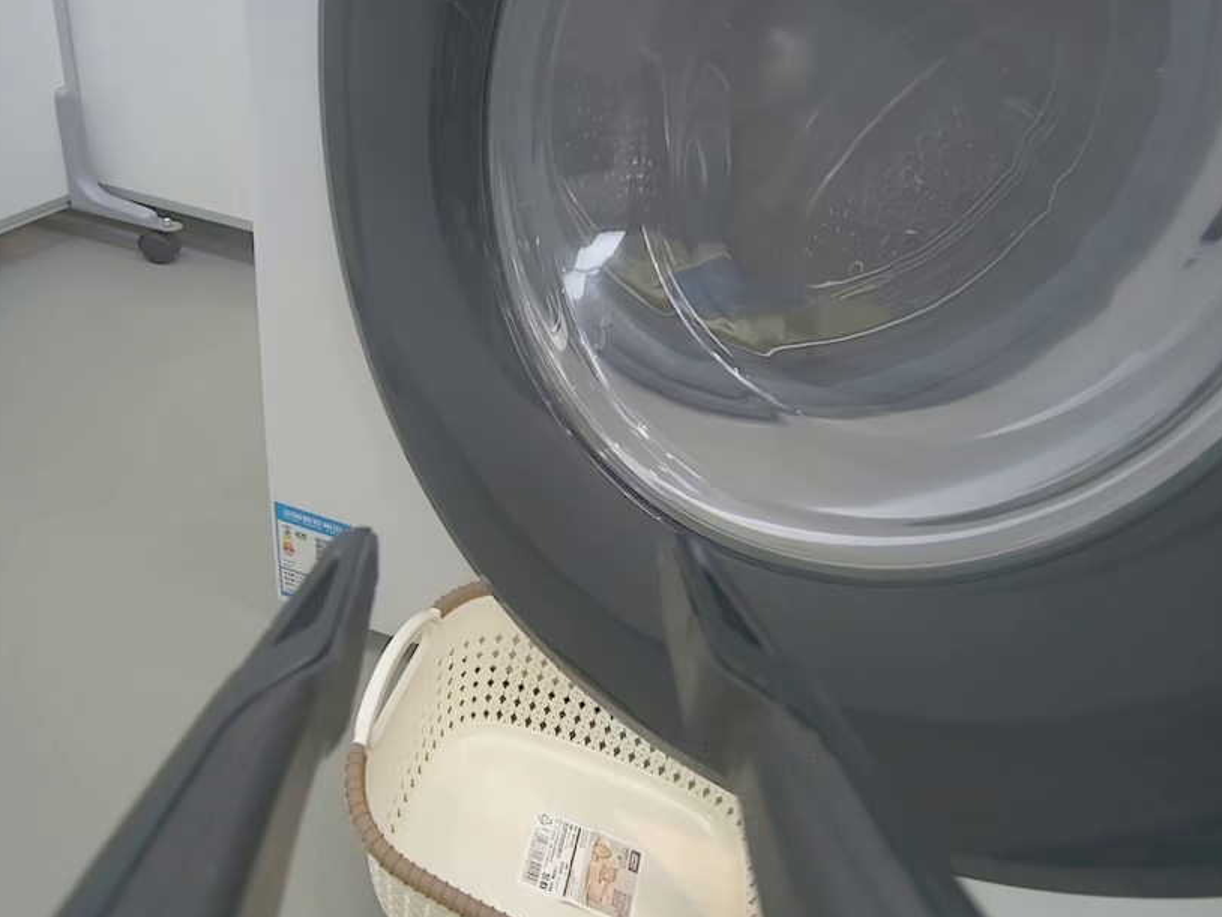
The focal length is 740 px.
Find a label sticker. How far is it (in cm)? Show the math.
Location: (581, 863)
Endpoints: (526, 845), (636, 886)
Size in the image = √((636 - 526)² + (886 - 845)²) = 117 px
Physical size ≈ 8.0 cm
Depth = focal length × physical size / size in the image = 740 × 8.0 / 117 = 50.6 cm
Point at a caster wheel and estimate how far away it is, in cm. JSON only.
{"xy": [161, 243], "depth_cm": 115.2}
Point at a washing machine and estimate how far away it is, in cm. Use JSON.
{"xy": [874, 258], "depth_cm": 37.9}
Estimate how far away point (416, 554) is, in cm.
55.2
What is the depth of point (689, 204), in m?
0.39
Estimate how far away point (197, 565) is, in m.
0.69
